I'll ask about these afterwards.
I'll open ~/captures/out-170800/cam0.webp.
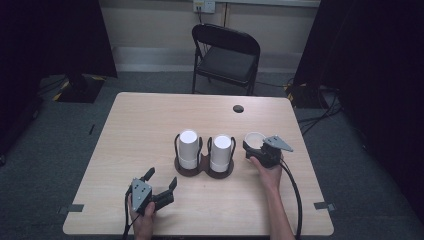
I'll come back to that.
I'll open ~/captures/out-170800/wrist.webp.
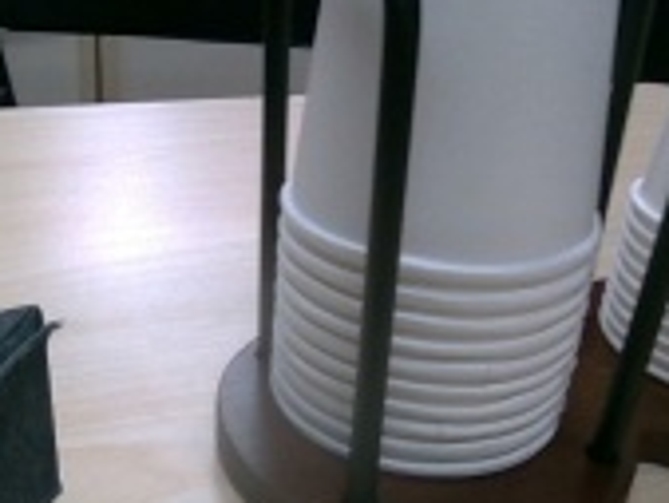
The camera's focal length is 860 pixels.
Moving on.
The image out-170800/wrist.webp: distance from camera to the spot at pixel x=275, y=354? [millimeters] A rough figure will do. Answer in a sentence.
Relative to the camera, the spot at pixel x=275, y=354 sits at a depth of 219 mm.
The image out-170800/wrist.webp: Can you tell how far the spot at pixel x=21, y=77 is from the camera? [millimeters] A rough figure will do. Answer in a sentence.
The camera's distance to the spot at pixel x=21, y=77 comes out to 1502 mm.
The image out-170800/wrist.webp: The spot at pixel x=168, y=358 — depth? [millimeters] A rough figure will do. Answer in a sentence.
Along the camera's viewing axis, the spot at pixel x=168, y=358 is 258 mm out.
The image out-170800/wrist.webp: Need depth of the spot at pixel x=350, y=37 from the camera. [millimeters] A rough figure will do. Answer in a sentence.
From where the picture was taken, the spot at pixel x=350, y=37 is about 174 mm away.
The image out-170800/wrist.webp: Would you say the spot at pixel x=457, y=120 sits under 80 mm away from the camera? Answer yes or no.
no
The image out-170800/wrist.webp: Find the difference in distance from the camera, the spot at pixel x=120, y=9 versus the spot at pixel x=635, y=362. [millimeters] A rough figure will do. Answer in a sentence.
The depth offset of the spot at pixel x=120, y=9 relative to the spot at pixel x=635, y=362 is 801 mm.
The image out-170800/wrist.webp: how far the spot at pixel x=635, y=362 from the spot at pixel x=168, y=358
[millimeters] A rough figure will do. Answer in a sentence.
Measured point to point, the spot at pixel x=635, y=362 and the spot at pixel x=168, y=358 are 134 mm apart.
